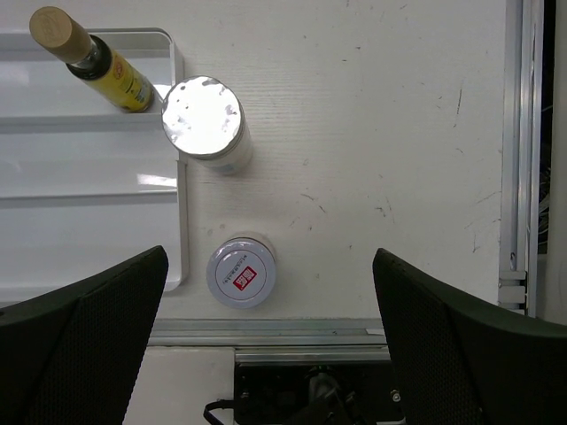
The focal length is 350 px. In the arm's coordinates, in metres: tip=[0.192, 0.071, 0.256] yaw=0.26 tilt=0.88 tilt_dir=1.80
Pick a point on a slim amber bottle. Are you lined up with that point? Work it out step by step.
Slim amber bottle: at (93, 62)
Where the gripper would land, going straight down: (272, 229)
Offset right in the image ≈ -0.137 m
Offset up in the image ≈ 0.135 m
Image right, in the arm's axes = (cos(yaw), sin(yaw)) = (cos(0.26), sin(0.26)) = (0.966, 0.257)
Image up, in the arm's axes = (-sin(yaw), cos(yaw)) = (-0.257, 0.966)
Move = offset right × image right + offset up × image up = -0.137 × (0.966, 0.257) + 0.135 × (-0.257, 0.966) = (-0.167, 0.095) m
Target = tip + move = (0.192, 0.071) + (-0.167, 0.095) = (0.025, 0.166) m
Length of the move = √((-0.167)² + 0.095²) = 0.192 m
Lined up (within 0.02 m)? 0.192 ≥ 0.02, so no
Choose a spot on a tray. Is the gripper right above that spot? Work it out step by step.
Tray: at (91, 173)
Where the gripper would land, going straight down: (272, 229)
Offset right in the image ≈ -0.200 m
Offset up in the image ≈ 0.062 m
Image right, in the arm's axes = (cos(yaw), sin(yaw)) = (cos(0.26), sin(0.26)) = (0.966, 0.257)
Image up, in the arm's axes = (-sin(yaw), cos(yaw)) = (-0.257, 0.966)
Move = offset right × image right + offset up × image up = -0.200 × (0.966, 0.257) + 0.062 × (-0.257, 0.966) = (-0.209, 0.008) m
Target = tip + move = (0.192, 0.071) + (-0.209, 0.008) = (-0.017, 0.079) m
Length of the move = √((-0.209)² + 0.008²) = 0.209 m
Lined up (within 0.02 m)? 0.209 ≥ 0.02, so no
